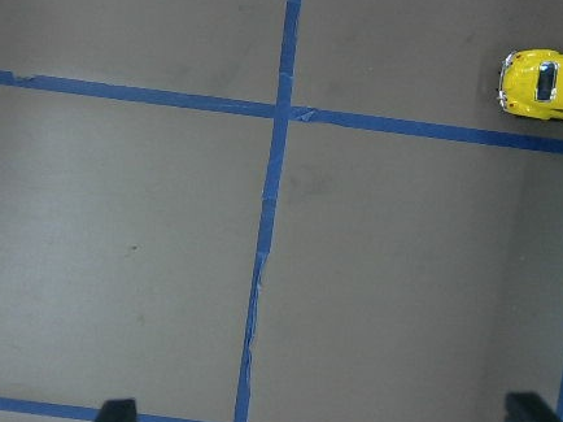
Tell me the distance from the viewpoint to point [95, 85]. In centimetres, please.
42.2 cm
Estimate how far from the lens point [196, 218] is. In centimetres, please.
43.7 cm
Need depth of point [40, 300] from the camera. In centimetres, please.
44.4 cm
What is the depth value of point [449, 326], in centimetres?
45.2 cm
